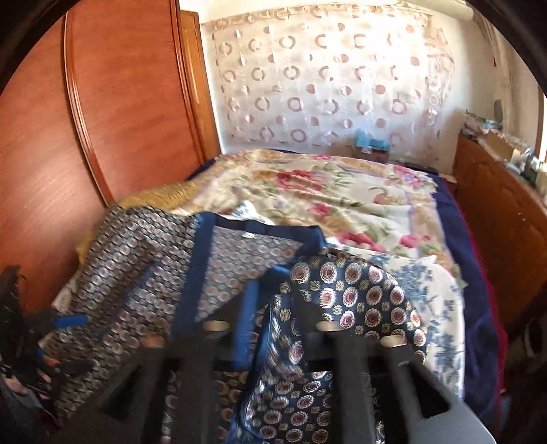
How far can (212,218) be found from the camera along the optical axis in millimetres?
393

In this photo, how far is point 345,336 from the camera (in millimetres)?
71

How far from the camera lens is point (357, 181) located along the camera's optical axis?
3.373 ft

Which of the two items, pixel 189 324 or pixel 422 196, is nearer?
pixel 189 324

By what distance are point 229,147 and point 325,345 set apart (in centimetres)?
254.2

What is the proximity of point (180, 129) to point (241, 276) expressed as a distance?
118.2 cm

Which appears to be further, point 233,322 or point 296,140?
point 296,140

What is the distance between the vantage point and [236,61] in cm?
160.7

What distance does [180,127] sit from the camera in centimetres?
109.1

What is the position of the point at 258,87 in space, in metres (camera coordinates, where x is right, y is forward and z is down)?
(-0.130, 1.746, -1.478)

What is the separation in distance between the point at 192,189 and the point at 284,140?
1.350 meters

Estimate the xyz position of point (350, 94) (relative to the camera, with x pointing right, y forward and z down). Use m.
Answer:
(0.697, 1.522, -1.282)

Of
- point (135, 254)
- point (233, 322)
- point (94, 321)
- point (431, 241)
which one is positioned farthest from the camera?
point (431, 241)

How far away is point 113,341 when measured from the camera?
0.677ft

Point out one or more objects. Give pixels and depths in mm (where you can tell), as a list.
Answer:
- floral blanket (324, 191): 978 mm
- ringed curtain (324, 81): 1522 mm
- wooden wardrobe (119, 102): 662 mm
- sideboard (505, 211)
- sleeve (342, 307)

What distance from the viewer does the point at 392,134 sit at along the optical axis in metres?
1.587

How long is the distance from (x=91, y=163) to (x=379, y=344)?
3.381 feet

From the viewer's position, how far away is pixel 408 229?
28.25 inches
